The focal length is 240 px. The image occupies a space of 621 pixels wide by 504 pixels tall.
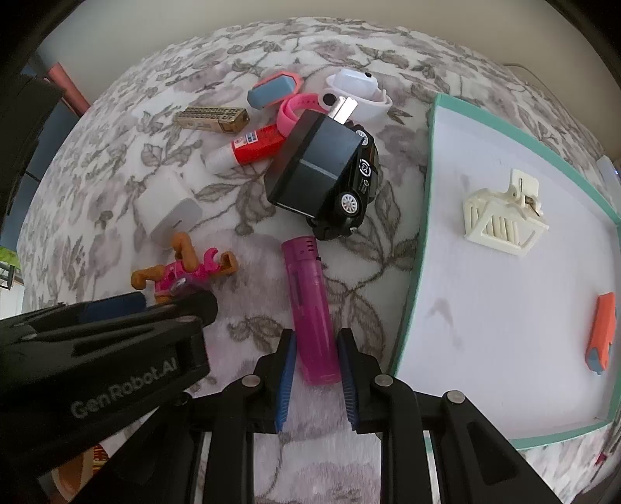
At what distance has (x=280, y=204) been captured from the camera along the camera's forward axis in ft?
0.372

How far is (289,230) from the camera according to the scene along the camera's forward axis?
14.5cm

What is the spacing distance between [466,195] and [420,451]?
0.157 metres

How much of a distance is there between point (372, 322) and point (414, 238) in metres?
0.057

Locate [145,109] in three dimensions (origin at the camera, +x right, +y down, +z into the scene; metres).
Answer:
(-0.233, -0.226, 0.206)

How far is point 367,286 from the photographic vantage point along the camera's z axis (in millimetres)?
132

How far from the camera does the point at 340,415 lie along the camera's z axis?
0.379ft

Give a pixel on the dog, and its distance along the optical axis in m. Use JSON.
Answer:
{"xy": [182, 271], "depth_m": 0.118}

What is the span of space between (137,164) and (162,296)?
0.178m

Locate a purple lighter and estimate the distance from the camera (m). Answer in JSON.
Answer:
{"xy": [310, 302], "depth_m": 0.122}

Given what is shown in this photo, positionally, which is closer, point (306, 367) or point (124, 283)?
point (306, 367)

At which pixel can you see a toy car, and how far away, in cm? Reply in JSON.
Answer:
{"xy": [349, 209], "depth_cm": 11.4}

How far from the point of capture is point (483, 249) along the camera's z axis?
126mm

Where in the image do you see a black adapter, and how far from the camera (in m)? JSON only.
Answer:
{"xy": [318, 166], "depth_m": 0.105}

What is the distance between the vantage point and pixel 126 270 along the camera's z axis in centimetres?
15.2

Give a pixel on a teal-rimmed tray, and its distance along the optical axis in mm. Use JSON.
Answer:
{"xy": [422, 253], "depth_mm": 103}

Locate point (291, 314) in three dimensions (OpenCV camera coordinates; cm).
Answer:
(-1.3, 2.3, 13.2)

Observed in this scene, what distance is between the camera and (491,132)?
136mm

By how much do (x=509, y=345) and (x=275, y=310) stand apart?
151 mm

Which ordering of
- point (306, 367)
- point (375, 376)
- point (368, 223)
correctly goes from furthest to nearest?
1. point (368, 223)
2. point (306, 367)
3. point (375, 376)

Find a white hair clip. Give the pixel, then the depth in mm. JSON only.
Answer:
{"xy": [504, 216], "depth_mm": 100}

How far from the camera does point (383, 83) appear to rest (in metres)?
0.162
